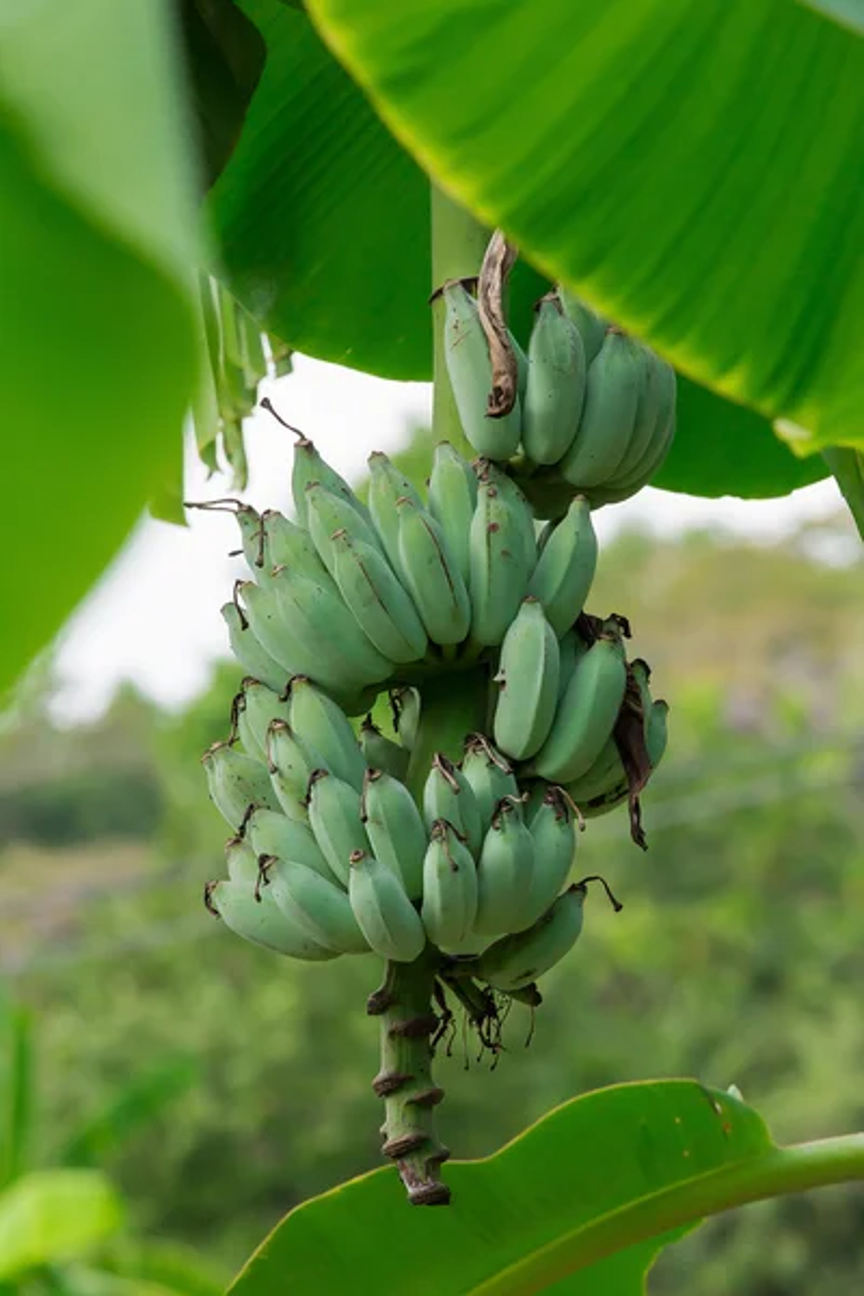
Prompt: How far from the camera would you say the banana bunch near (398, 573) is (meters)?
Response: 1.77 m

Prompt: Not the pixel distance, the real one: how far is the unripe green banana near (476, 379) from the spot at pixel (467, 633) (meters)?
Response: 0.19 m

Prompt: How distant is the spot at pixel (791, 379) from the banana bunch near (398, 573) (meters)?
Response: 0.33 m

